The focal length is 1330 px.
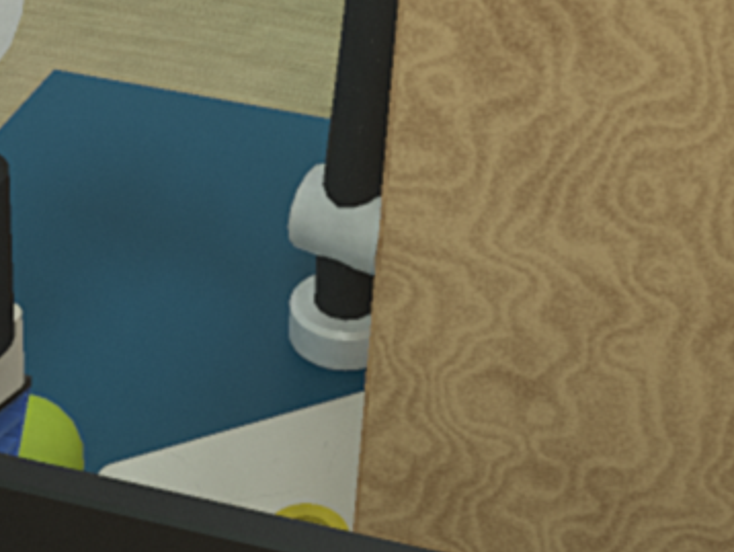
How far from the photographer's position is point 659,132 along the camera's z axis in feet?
1.264

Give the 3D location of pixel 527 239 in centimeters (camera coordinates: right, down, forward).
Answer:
(5.0, -1.2, 41.9)

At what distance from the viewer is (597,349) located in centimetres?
43.7

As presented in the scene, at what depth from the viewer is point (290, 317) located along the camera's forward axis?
3.135ft

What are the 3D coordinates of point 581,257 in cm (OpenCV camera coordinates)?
(6.7, -0.6, 41.8)

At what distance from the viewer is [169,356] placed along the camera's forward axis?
37.24 inches

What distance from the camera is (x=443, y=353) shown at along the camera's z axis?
0.455 meters

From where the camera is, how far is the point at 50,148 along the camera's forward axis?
3.760 feet

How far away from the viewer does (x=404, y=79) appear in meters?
0.396

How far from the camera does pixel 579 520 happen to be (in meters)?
0.484

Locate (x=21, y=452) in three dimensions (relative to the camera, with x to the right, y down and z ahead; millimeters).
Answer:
(-198, 101, 768)

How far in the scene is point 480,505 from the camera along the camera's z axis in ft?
1.616
